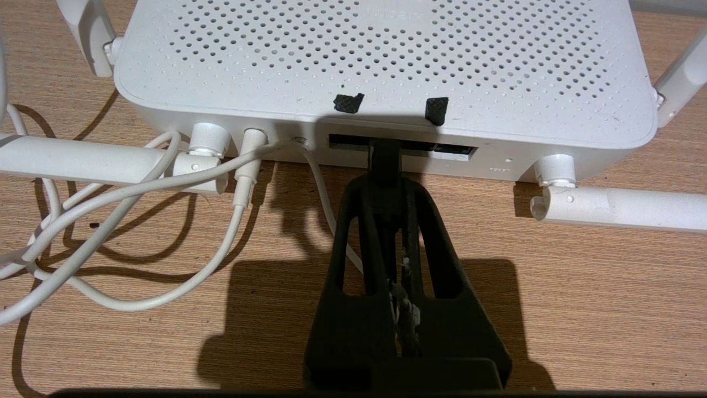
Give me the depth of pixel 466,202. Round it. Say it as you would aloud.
Fifteen centimetres.
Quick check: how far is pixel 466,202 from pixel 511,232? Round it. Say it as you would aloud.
Two centimetres.
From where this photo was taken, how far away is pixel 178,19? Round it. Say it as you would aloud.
Thirteen centimetres.
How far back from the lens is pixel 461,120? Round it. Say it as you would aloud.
Twelve centimetres.
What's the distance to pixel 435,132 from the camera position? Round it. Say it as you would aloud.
Twelve centimetres.
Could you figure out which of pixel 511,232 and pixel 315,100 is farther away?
Pixel 511,232.
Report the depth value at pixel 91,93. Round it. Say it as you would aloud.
Sixteen centimetres.
